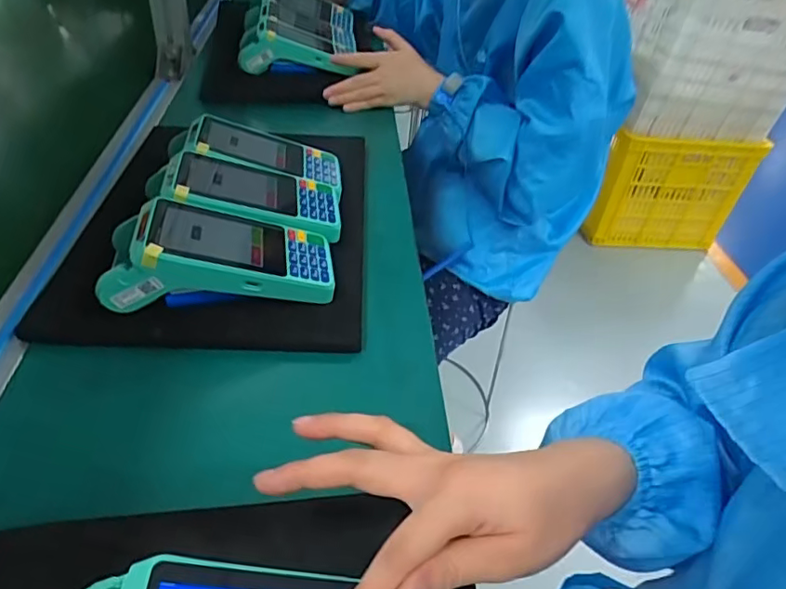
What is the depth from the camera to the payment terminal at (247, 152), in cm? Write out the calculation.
Edge pixels: (175, 136), (341, 176)
Actual size across the view ≈ 16.9 cm
Apparent size = √((341 − 175)² + (176 − 136)²) = 171 px
Focal length ≈ 560 px
Depth = focal length × actual size / apparent size = 560 × 16.9 / 171 = 55.3 cm
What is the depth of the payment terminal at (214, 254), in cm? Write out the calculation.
Edge pixels: (95, 286), (334, 275)
Actual size across the view ≈ 18.9 cm
Apparent size = √((334 − 95)² + (286 − 275)²) = 239 px
Depth = focal length × actual size / apparent size = 560 × 18.9 / 239 = 44.3 cm
